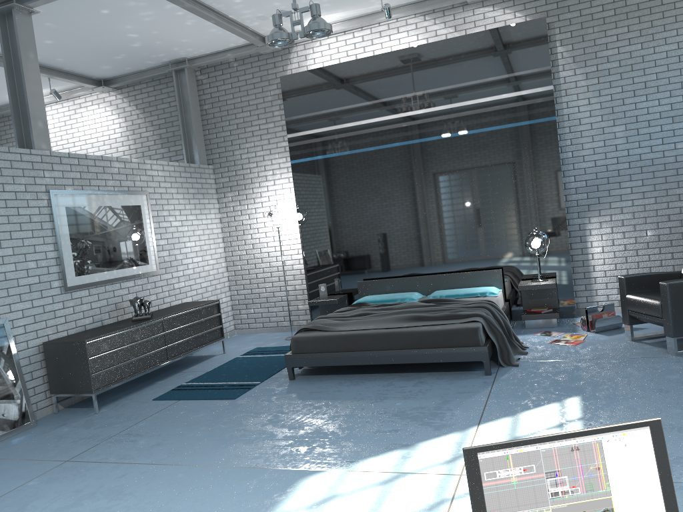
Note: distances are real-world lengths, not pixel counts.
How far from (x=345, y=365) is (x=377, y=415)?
166cm

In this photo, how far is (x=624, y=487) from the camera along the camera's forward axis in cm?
109

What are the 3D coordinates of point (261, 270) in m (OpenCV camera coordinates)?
(-1.14, 0.21, 8.49)

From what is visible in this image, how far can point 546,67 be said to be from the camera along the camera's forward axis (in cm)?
681

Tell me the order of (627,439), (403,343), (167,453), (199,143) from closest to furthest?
(627,439) < (167,453) < (403,343) < (199,143)

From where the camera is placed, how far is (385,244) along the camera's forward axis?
766 cm

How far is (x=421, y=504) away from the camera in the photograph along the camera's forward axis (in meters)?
2.95

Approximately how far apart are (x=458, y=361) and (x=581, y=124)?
138 inches

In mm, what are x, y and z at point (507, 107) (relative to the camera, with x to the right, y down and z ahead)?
(1968, -1763, 6995)

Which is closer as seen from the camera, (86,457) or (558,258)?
(86,457)

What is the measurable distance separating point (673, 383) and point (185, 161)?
6590 mm

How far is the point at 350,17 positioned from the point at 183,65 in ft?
8.06

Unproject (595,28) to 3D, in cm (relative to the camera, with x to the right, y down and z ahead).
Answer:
(289, -259, 673)

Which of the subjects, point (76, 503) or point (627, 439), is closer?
point (627, 439)

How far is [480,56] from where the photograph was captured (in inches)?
277

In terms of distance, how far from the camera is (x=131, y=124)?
9026mm

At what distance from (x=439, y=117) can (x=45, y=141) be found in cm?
441

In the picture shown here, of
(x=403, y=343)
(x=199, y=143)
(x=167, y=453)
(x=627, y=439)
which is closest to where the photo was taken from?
(x=627, y=439)

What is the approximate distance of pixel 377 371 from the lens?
5.62m

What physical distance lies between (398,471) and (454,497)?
1.50 ft

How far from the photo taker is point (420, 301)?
20.9ft

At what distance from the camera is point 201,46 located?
309 inches
